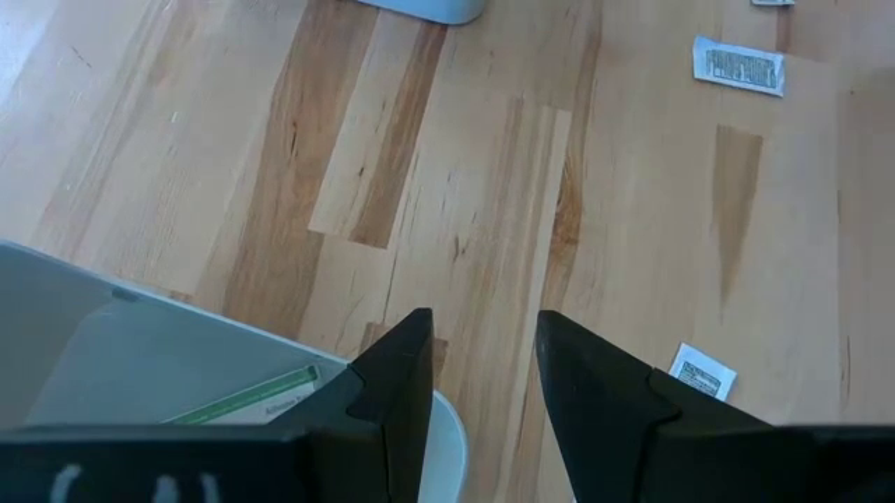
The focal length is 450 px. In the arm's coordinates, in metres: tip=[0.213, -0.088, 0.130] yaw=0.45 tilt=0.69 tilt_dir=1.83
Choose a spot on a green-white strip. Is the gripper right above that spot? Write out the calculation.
Green-white strip: pixel (302, 376)
Where the gripper would land: (432, 373)
Offset right in the picture ≈ -0.063 m
Offset up in the picture ≈ -0.003 m
Picture right, in the arm's axes = (cos(yaw), sin(yaw)) = (cos(0.45), sin(0.45)) = (0.900, 0.435)
Picture up, in the arm's axes = (-sin(yaw), cos(yaw)) = (-0.435, 0.900)
Move = offset right × picture right + offset up × picture up = -0.063 × (0.900, 0.435) + (-0.003) × (-0.435, 0.900) = (-0.055, -0.030) m
New position = tip + move = (0.213, -0.088) + (-0.055, -0.030) = (0.158, -0.118) m
Length of the move = √((-0.055)² + (-0.030)²) = 0.063 m
Lined up (within 0.02 m)? 0.063 ≥ 0.02, so no
